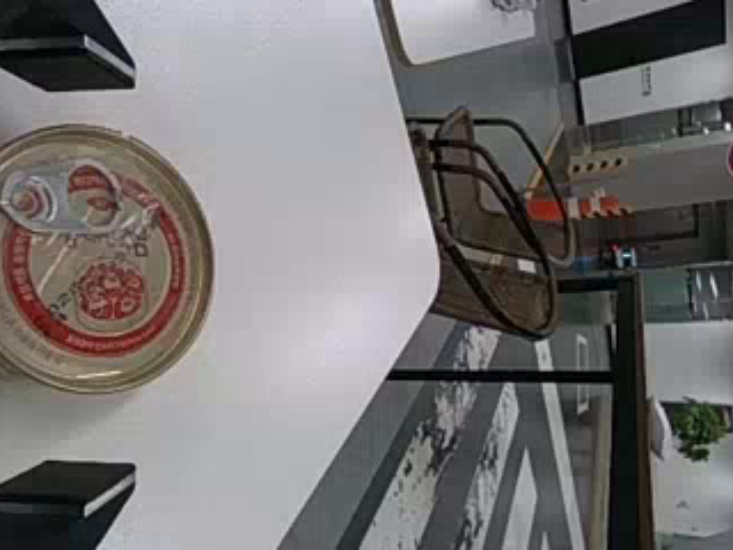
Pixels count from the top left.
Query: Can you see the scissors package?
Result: No.
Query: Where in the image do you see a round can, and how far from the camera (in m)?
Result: column 90, row 260, 0.14m
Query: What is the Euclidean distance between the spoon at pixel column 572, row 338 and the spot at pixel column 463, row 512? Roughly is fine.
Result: I don't see a spoon.
